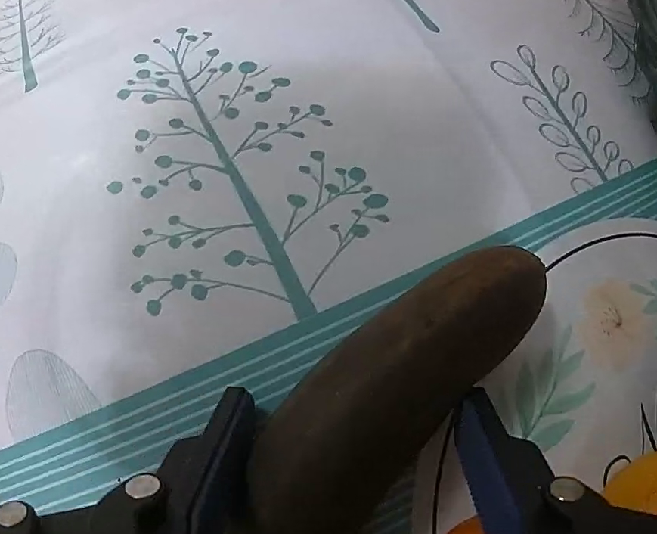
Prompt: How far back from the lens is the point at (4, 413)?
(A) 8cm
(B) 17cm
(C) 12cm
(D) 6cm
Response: C

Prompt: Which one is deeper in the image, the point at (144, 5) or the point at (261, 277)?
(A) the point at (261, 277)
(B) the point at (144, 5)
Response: B

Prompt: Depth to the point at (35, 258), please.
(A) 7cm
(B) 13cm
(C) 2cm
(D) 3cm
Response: B

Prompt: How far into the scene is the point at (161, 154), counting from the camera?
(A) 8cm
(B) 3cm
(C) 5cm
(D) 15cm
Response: D

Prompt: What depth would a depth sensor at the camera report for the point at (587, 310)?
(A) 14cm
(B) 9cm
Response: A

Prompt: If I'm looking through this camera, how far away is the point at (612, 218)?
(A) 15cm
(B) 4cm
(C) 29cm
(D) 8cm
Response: A

